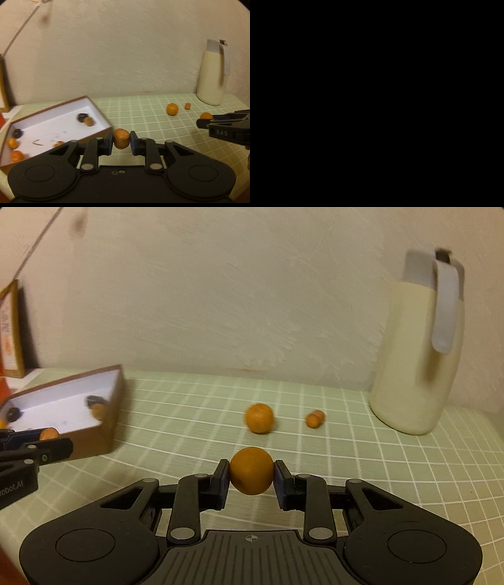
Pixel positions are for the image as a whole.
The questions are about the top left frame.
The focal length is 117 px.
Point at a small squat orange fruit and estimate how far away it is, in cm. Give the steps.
Pixel: (121, 140)
Endpoints: (121, 128), (121, 149)
Size in the image = 149 - 128 = 21 px
Real size ≈ 2.6 cm
Depth = focal length · real size / size in the image = 117 · 2.6 / 21 = 14.5 cm
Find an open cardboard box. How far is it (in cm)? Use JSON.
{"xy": [99, 134], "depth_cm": 24.4}
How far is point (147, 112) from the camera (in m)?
0.38
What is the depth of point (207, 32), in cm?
35.1
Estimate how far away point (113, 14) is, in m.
0.34
